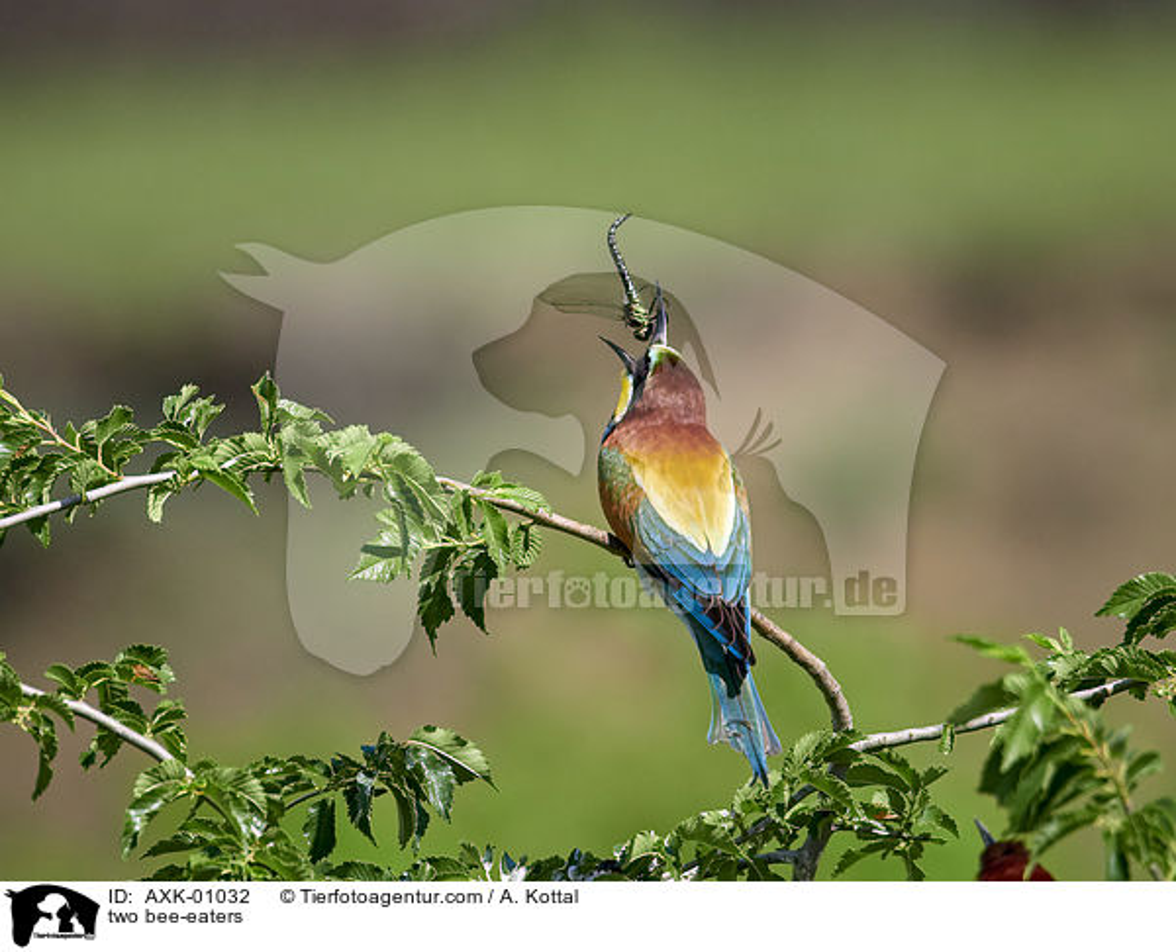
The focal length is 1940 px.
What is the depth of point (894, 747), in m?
0.81
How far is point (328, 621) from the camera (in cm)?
142.6
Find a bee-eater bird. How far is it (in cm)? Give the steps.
Pixel: (688, 529)
Edges: (657, 294), (763, 780)
Size in pixels = sqrt((763 - 657)**2 + (780 - 294)**2) = 497 px
Real size ~ 25.0 cm
Distance from the camera = focal length * real size / size in pixels = 1940 * 25.0 / 497 = 97.6 cm
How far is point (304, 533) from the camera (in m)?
1.42
